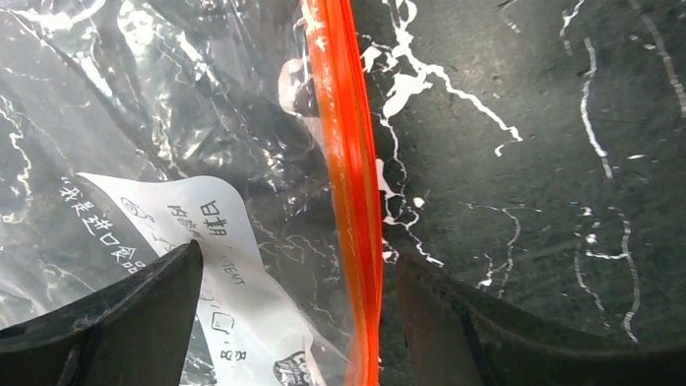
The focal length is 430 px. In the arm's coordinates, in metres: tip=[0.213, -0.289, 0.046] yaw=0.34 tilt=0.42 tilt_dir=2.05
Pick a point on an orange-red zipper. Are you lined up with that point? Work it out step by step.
Orange-red zipper: at (339, 40)
Going straight down, the gripper lands at: (302, 216)
Offset right in the picture ≈ 0.013 m
Offset up in the picture ≈ 0.070 m
Picture right, in the arm's axes = (cos(yaw), sin(yaw)) = (cos(0.34), sin(0.34)) = (0.943, 0.333)
Picture up, in the arm's axes = (-sin(yaw), cos(yaw)) = (-0.333, 0.943)
Move = offset right × picture right + offset up × picture up = 0.013 × (0.943, 0.333) + 0.070 × (-0.333, 0.943) = (-0.011, 0.070) m
Goal = tip + move = (0.213, -0.289) + (-0.011, 0.070) = (0.202, -0.219) m
Length of the move = √((-0.011)² + 0.070²) = 0.071 m
Lined up (within 0.02 m)? 0.071 ≥ 0.02, so no
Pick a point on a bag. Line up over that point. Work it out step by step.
Bag: at (133, 114)
Going straight down, the gripper lands at: (302, 216)
Offset right in the picture ≈ -0.064 m
Offset up in the picture ≈ 0.043 m
Picture right, in the arm's axes = (cos(yaw), sin(yaw)) = (cos(0.34), sin(0.34)) = (0.943, 0.333)
Picture up, in the arm's axes = (-sin(yaw), cos(yaw)) = (-0.333, 0.943)
Move = offset right × picture right + offset up × picture up = -0.064 × (0.943, 0.333) + 0.043 × (-0.333, 0.943) = (-0.075, 0.019) m
Goal = tip + move = (0.213, -0.289) + (-0.075, 0.019) = (0.138, -0.270) m
Length of the move = √((-0.075)² + 0.019²) = 0.077 m
Lined up already (within 0.02 m)? 0.077 ≥ 0.02, so no
